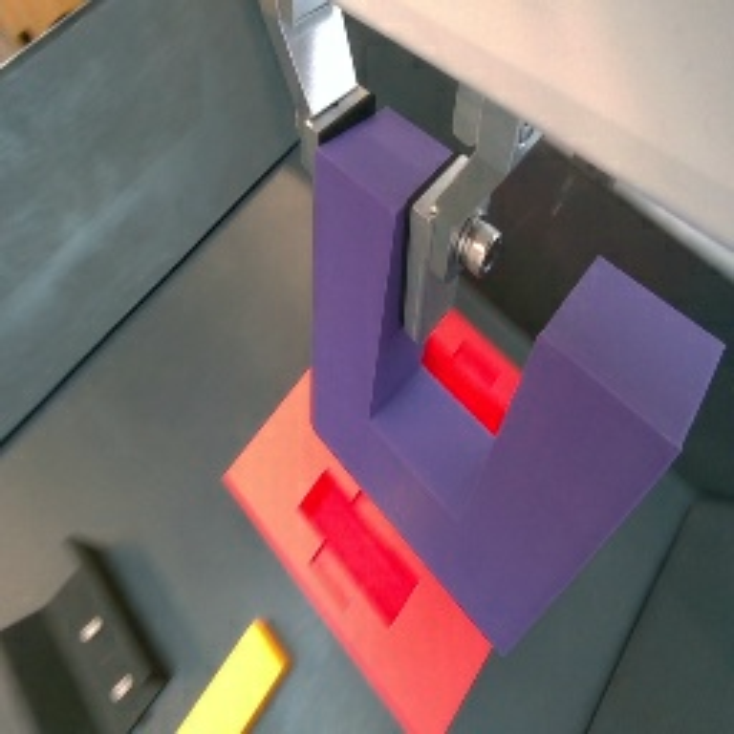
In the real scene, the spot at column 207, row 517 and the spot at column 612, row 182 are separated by 0.42 metres, point to point.
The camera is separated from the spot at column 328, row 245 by 0.14 metres.
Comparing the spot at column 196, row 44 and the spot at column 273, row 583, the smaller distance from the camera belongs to the spot at column 273, row 583.
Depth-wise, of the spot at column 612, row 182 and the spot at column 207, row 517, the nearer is the spot at column 612, row 182.
